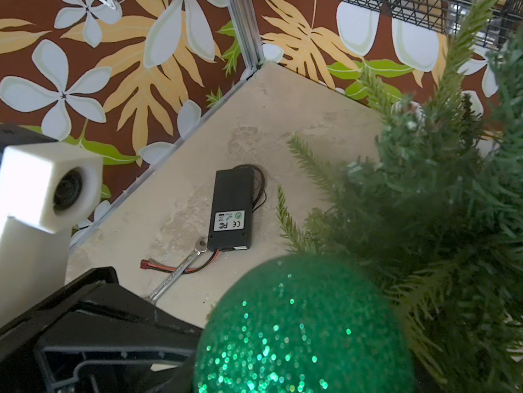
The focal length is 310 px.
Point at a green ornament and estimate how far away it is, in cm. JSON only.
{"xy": [306, 376], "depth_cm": 6.3}
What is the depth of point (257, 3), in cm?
63.8
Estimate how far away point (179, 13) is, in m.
0.573
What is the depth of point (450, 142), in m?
0.131
